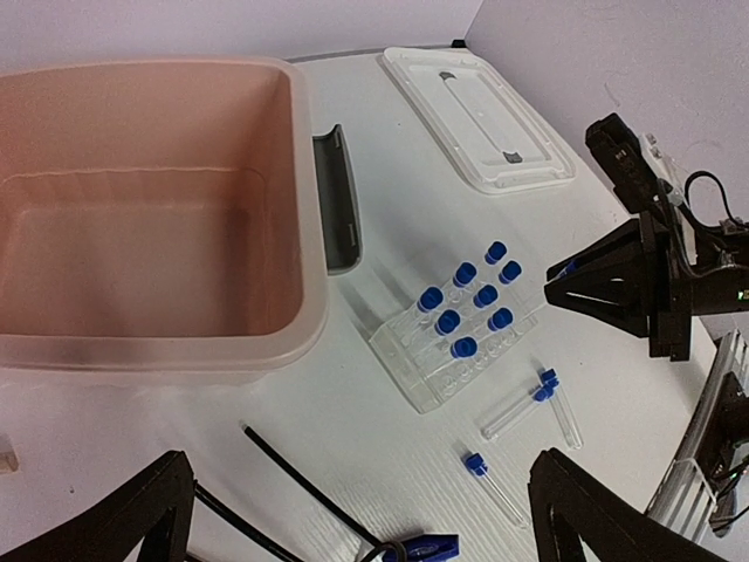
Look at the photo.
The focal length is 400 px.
1. To move the beige tub located at 162,239 farther from the frame's centre, would a right or left pan of the camera help?
A) left
B) right
B
2. If a crop mistakenly cut the part of the beige tub located at 162,239 out of the photo, which half was removed, right or left?
A) left
B) right
A
3. To measure how far the cap located at 448,321 is from the gripper, holding the tape's zero end at the cap located at 448,321, which way would the tape run as seen from the camera, right or left?
A) right
B) left
B
